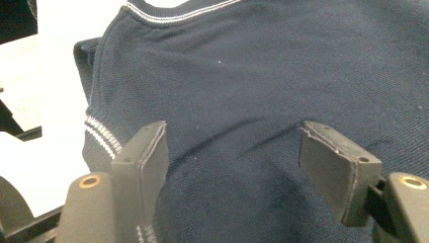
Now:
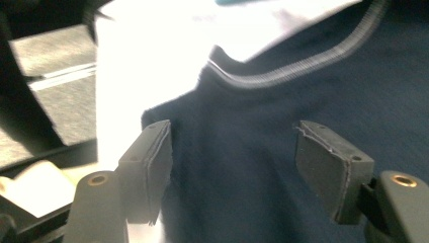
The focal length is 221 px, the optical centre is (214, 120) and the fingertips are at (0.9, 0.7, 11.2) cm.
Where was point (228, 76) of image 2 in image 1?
[150, 17]
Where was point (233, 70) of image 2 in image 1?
[154, 13]
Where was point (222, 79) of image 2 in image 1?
[143, 19]
